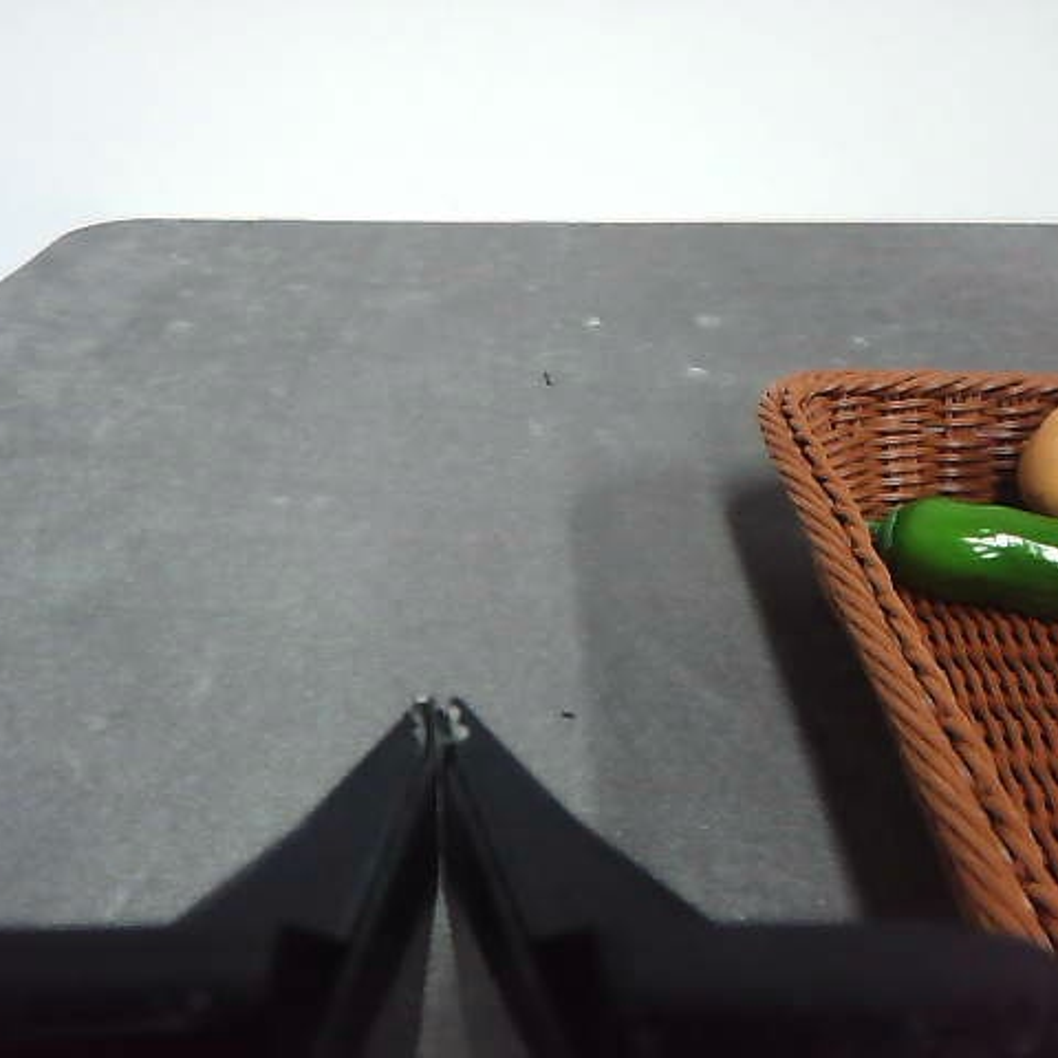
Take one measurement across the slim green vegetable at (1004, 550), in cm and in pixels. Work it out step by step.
Physical size ~ 3.1 cm
Edge pixels: (994, 604), (1012, 509)
Size in pixels = sqrt((1012 - 994)**2 + (604 - 509)**2) = 97 px
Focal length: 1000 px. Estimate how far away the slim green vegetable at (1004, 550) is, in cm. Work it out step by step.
Depth = focal length * physical size / size in pixels = 1000 * 3.1 / 97 = 32.0 cm
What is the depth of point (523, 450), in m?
0.45
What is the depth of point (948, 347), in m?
0.54
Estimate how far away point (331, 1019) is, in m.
0.07
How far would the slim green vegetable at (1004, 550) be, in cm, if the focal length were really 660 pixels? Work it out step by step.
Depth = focal length * physical size / size in pixels = 660 * 3.1 / 97 = 21.1 cm
